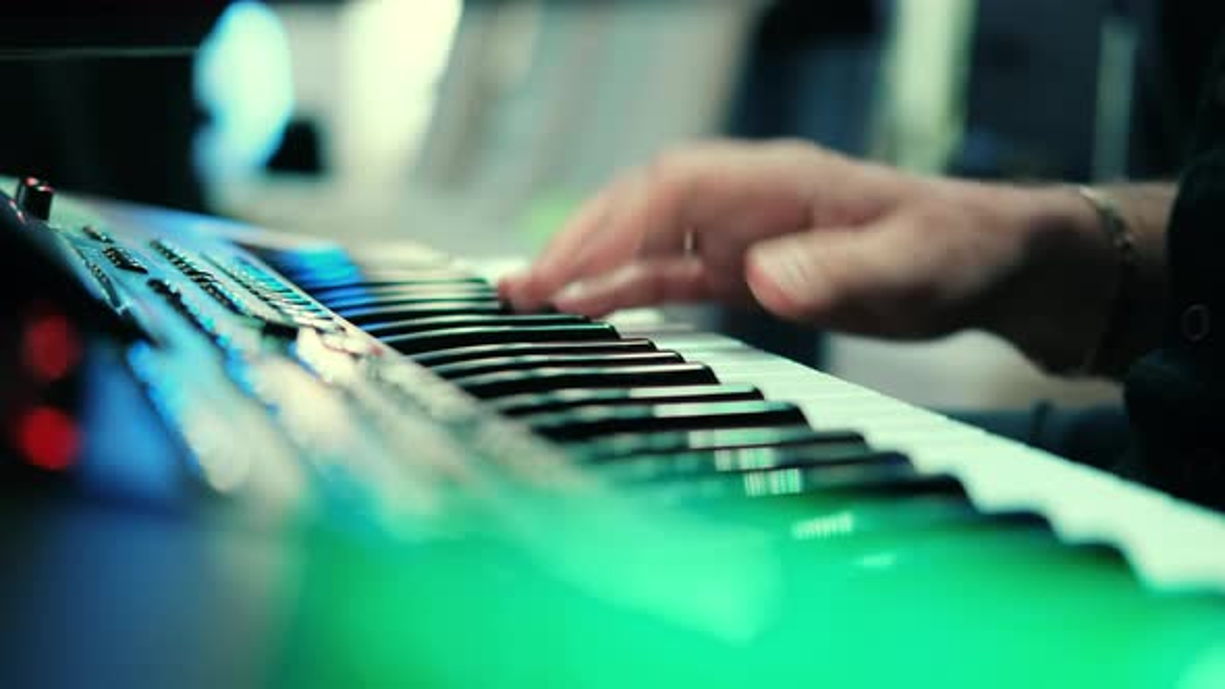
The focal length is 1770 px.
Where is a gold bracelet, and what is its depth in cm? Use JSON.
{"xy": [1122, 279], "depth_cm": 67.2}
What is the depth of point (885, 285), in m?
0.62
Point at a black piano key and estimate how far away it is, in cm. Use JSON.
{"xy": [704, 441], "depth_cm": 44.0}
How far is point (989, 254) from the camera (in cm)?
65.0
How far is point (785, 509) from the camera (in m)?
0.41
